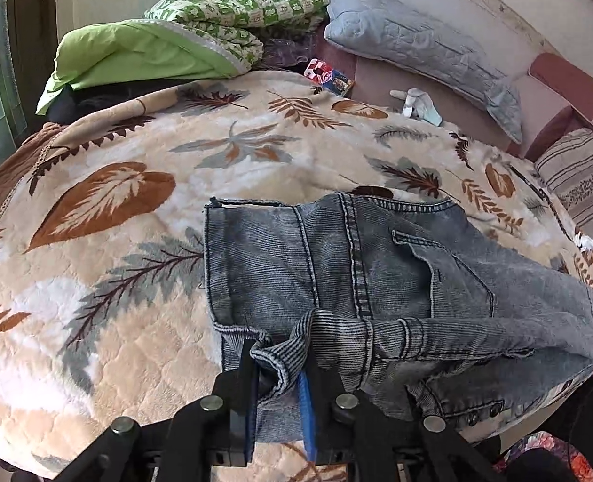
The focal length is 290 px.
Who's closer to the camera, the surface at (349, 419) or the surface at (138, 346)?
The surface at (349, 419)
Of the surface at (113, 294) and the surface at (435, 330), which sits deeper in the scene?
The surface at (113, 294)
Which one is more distant from the lens: the surface at (69, 315) or the surface at (487, 255)?
The surface at (487, 255)
